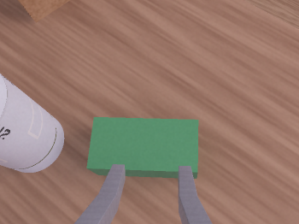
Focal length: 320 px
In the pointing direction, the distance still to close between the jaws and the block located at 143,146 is 1.5 in.
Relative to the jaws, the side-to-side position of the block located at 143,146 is 0.3 in to the left.
